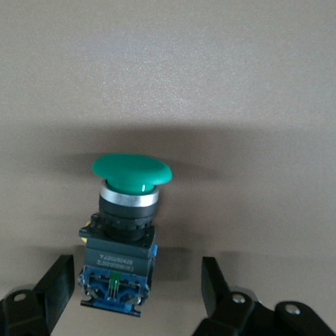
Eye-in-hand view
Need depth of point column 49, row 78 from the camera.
14 cm
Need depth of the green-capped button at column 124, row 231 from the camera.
13 cm
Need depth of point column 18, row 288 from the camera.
16 cm
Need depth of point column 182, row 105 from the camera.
15 cm
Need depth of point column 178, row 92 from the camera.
14 cm
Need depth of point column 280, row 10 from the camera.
14 cm
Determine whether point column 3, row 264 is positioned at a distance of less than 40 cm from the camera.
yes
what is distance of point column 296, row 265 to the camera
16 cm
